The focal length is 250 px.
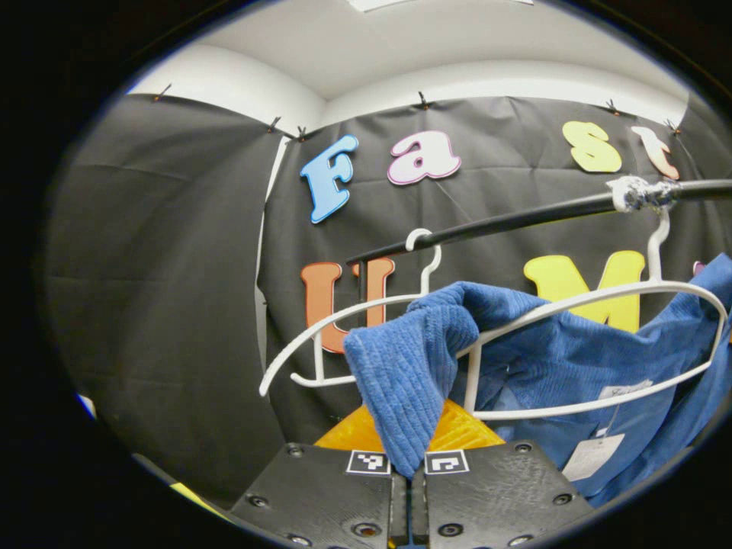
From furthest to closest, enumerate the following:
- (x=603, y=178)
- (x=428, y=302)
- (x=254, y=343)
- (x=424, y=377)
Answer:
(x=254, y=343) > (x=603, y=178) > (x=428, y=302) > (x=424, y=377)

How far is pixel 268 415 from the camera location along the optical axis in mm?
618

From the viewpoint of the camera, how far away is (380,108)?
2.474 ft

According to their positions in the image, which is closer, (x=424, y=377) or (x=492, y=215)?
(x=424, y=377)

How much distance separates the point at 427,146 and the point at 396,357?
0.707 m

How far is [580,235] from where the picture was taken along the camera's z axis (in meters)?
0.377

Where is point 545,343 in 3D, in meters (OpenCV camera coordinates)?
(0.108, 0.049, 0.114)

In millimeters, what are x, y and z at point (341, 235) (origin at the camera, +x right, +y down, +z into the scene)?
(-72, -125, 681)

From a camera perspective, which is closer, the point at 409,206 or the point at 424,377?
the point at 424,377

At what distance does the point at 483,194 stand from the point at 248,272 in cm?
71.7

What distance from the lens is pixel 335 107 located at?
168.6cm

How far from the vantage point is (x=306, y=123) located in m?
1.603

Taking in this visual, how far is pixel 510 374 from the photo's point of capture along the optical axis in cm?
12.7

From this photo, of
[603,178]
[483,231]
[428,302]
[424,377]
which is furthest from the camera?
[603,178]

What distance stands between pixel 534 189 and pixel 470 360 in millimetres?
550

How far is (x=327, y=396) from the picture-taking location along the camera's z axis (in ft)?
1.988

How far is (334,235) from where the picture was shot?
69.2cm

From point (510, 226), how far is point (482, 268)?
1.130 ft

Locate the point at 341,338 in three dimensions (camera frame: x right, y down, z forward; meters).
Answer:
(-0.068, 0.185, 0.611)

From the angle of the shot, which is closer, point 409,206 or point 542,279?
point 542,279

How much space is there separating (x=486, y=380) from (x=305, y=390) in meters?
0.658

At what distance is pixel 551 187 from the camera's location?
426 mm

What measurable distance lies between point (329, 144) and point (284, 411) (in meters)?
1.072
